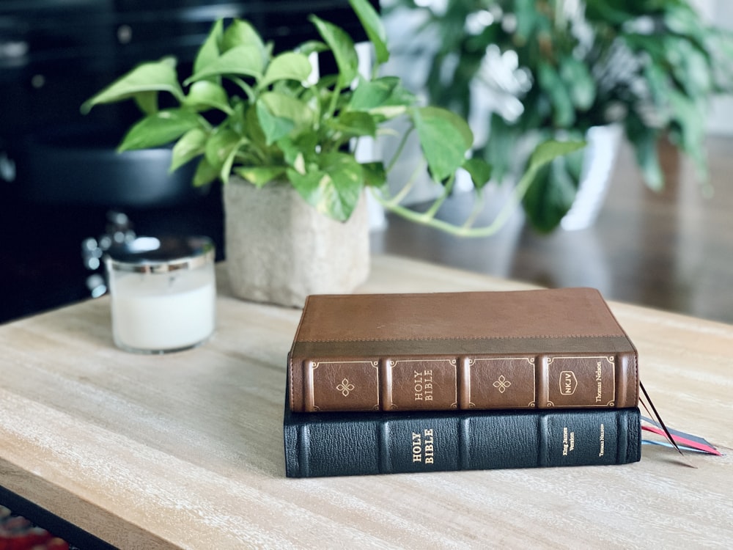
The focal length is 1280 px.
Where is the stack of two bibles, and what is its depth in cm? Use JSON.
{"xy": [459, 382], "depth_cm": 91.0}
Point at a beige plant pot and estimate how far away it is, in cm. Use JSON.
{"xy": [289, 246], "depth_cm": 118.6}
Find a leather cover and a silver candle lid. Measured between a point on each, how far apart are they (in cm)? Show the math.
Leather cover: at (457, 441), depth ≈ 91.3 cm
Silver candle lid: at (160, 254), depth ≈ 110.3 cm
Offset in the image plane ≈ 27.7 cm
Depth offset = 110.3 - 91.3 = 19.0 cm
Total distance = √(offset in the image plane² + depth offset²) = √(27.7² + 19.0²) = 33.6 cm
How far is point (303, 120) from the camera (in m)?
1.13
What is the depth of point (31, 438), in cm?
96.8
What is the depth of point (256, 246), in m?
1.20
